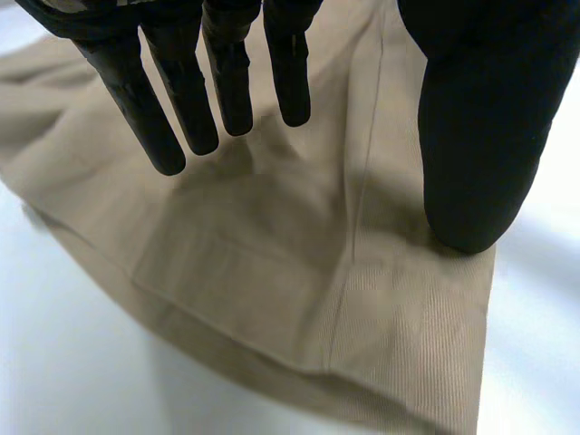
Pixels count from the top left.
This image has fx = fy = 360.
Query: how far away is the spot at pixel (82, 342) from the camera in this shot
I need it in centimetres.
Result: 15.3
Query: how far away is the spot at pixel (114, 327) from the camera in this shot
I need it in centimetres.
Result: 15.8
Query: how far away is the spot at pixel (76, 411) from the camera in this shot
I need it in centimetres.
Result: 13.6
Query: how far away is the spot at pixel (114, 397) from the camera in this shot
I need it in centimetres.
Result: 14.1
